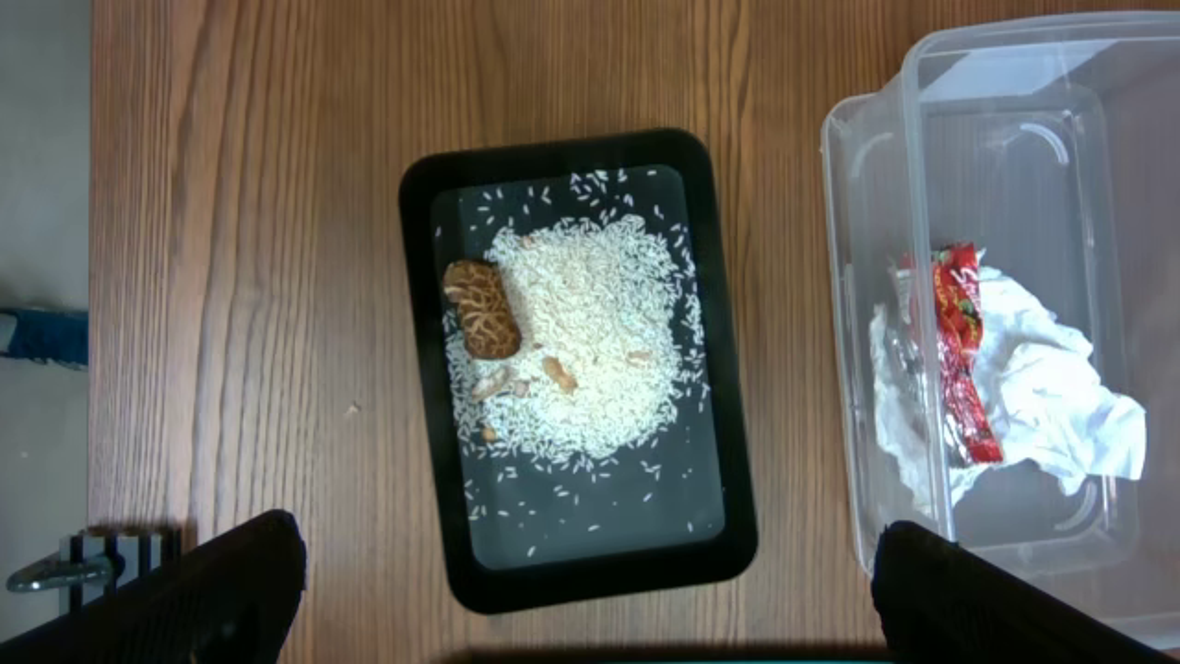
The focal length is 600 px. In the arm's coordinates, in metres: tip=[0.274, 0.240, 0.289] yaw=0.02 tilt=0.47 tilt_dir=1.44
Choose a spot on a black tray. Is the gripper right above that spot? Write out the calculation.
Black tray: at (673, 537)
Spot straight below the gripper: (556, 390)
Error right in the image ≈ 0.078 m
Error up in the image ≈ -0.098 m
Image right, in the arm's axes = (cos(yaw), sin(yaw)) = (cos(0.02), sin(0.02)) = (1.000, 0.020)
Image up, in the arm's axes = (-sin(yaw), cos(yaw)) = (-0.020, 1.000)
Move = error right × image right + error up × image up = 0.078 × (1.000, 0.020) + (-0.098) × (-0.020, 1.000) = (0.080, -0.096) m
Goal = tip + move = (0.274, 0.240) + (0.080, -0.096) = (0.354, 0.144) m
Length of the move = √(0.080² + (-0.096)²) = 0.125 m
Lined up (within 0.02 m)? 0.125 ≥ 0.02, so no
